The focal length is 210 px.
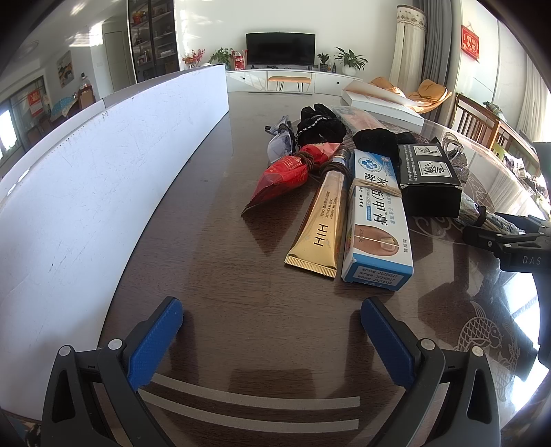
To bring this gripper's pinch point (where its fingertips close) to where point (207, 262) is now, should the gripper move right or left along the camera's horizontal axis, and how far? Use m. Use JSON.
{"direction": "left", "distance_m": 0.041}

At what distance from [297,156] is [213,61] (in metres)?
3.12

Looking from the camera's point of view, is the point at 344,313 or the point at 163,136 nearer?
the point at 344,313

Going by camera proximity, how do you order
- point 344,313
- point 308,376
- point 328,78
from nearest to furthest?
point 308,376
point 344,313
point 328,78

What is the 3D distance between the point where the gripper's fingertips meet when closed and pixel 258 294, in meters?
0.01

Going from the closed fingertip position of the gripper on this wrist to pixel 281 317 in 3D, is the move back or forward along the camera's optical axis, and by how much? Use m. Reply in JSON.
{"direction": "back", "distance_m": 0.019}

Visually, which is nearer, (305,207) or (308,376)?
(308,376)

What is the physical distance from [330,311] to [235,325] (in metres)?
0.05

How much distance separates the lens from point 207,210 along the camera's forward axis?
16.9 cm

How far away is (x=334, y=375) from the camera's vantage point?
8.9cm

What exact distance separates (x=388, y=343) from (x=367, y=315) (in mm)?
26

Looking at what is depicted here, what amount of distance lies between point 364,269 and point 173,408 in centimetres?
13.1

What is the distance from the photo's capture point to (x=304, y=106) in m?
0.38

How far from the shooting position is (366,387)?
83 mm

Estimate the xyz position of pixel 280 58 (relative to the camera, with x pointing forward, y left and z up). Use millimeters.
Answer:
(2025, -136, 2362)

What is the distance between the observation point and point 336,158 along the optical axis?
17.8 centimetres

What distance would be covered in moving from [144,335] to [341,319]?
10.1 cm

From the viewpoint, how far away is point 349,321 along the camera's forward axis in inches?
4.27

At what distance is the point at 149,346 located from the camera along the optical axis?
2.73 inches

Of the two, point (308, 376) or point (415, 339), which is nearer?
point (415, 339)

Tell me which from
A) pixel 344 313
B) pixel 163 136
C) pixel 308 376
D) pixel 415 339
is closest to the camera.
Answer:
pixel 415 339

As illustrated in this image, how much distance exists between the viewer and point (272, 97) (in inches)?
17.12

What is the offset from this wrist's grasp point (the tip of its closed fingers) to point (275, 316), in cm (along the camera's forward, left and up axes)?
(-1.8, -0.4, -0.9)

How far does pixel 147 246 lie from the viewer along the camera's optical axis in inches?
5.69

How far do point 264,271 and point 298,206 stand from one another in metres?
0.07

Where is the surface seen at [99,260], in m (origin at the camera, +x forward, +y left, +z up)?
(0.102, 0.108, -0.014)

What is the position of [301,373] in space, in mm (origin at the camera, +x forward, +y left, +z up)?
(91, -16, -69)
